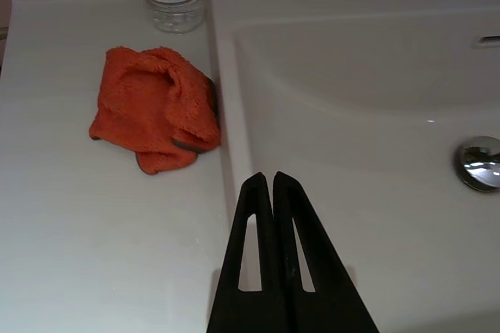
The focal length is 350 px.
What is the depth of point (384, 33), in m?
0.37
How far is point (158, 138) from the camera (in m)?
0.32
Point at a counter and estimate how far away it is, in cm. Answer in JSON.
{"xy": [80, 245], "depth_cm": 30.5}
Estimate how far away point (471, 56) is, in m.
0.39
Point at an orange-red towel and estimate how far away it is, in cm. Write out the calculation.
Location: (156, 107)
Edges: (146, 174), (173, 50)
Size in pixels = √((173 - 146)² + (174 - 50)²) = 127 px
Real size ≈ 11.2 cm
Distance = focal length × real size / size in pixels = 350 × 11.2 / 127 = 30.9 cm
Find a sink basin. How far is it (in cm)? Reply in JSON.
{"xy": [379, 217], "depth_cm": 37.9}
